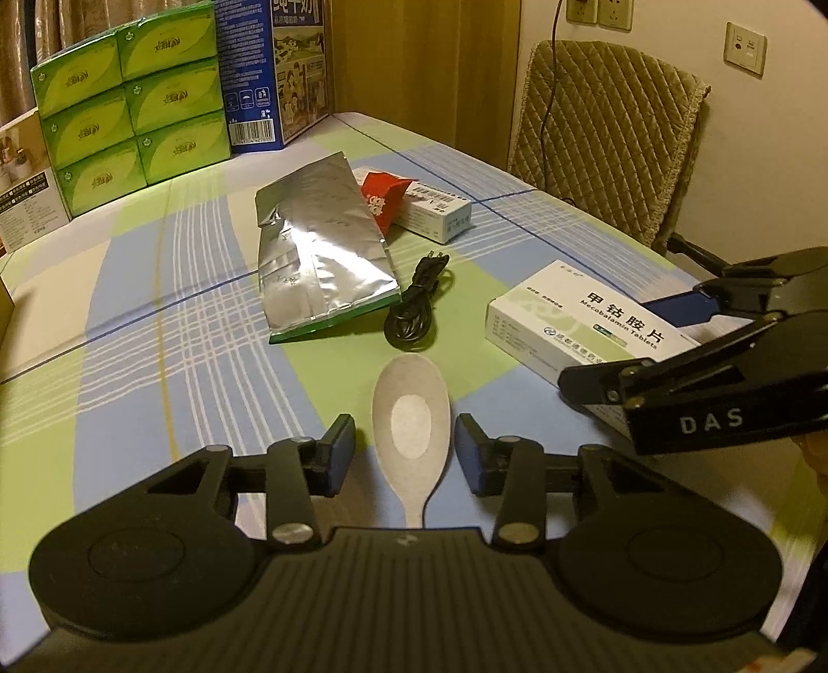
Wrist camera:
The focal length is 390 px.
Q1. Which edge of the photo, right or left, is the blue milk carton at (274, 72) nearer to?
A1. left

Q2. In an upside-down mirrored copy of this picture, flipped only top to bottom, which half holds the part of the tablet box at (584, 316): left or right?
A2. right

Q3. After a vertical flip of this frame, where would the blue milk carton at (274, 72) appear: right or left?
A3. left

